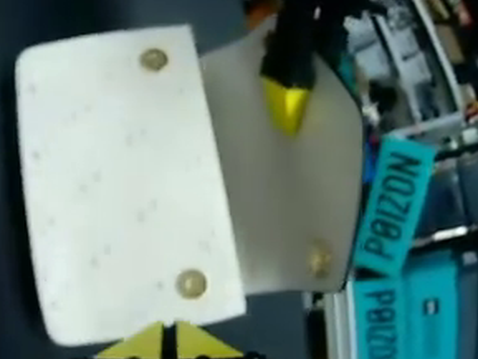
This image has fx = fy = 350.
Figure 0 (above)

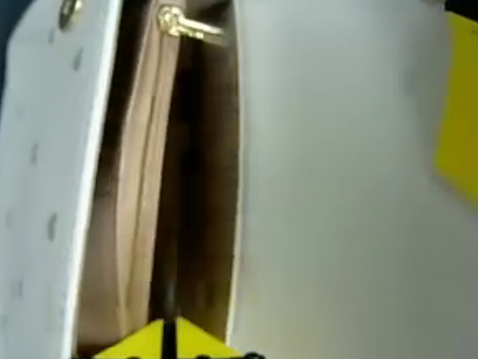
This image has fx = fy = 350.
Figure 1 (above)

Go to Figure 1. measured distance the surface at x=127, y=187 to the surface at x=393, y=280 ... 0.079 m
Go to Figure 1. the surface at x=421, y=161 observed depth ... 0.085 m
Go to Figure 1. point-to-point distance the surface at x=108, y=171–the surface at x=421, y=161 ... 0.084 m
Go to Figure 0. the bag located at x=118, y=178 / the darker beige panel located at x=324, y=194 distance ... 0.128 m
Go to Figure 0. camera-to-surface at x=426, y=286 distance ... 0.841 m
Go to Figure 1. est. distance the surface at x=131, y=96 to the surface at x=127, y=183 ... 0.024 m
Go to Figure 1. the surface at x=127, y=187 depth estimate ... 0.091 m
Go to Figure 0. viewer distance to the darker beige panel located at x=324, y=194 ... 0.216 m
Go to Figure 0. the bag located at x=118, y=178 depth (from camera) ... 0.205 m
